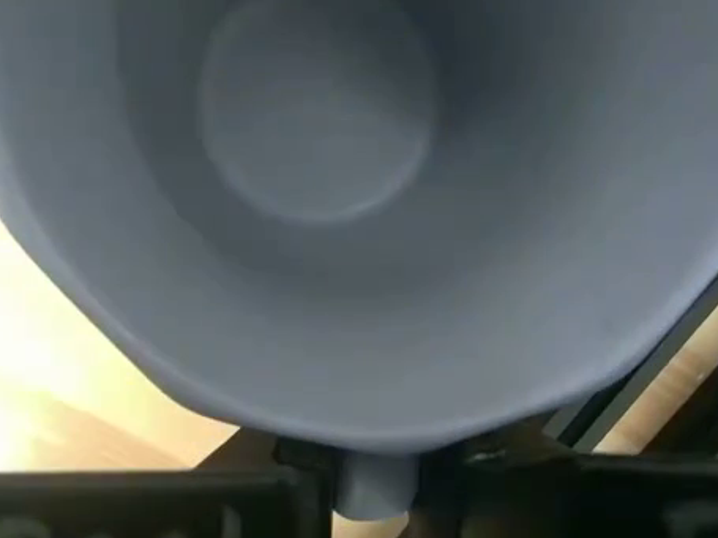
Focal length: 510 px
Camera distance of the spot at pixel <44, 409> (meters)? Estimated at 0.153 meters.
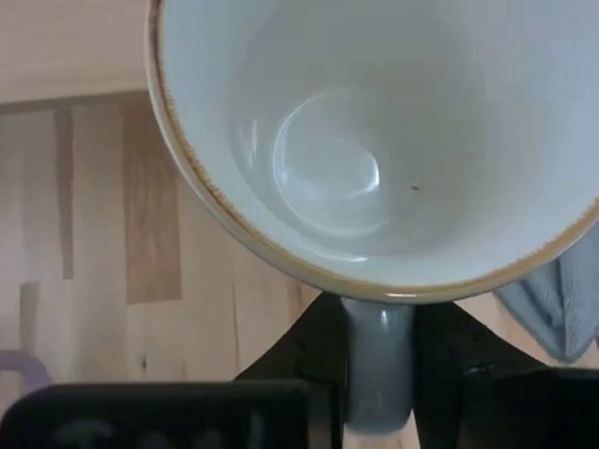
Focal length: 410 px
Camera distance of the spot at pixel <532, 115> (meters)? Estimated at 0.092 meters.
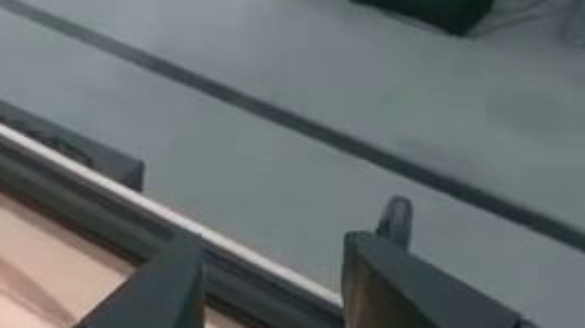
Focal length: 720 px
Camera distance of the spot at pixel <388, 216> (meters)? Estimated at 0.341 meters.
